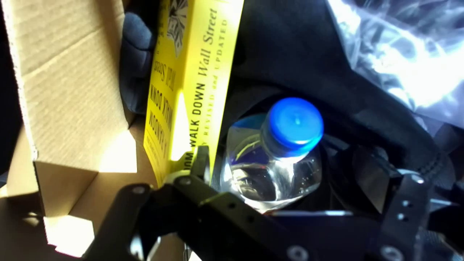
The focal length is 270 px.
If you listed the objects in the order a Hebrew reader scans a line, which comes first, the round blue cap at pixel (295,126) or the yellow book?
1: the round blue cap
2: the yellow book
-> 1
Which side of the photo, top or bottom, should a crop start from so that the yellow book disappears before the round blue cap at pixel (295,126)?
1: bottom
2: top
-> 2
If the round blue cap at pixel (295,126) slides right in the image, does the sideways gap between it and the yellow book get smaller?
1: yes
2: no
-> 2
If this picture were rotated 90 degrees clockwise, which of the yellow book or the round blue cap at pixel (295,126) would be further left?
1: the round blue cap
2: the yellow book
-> 1
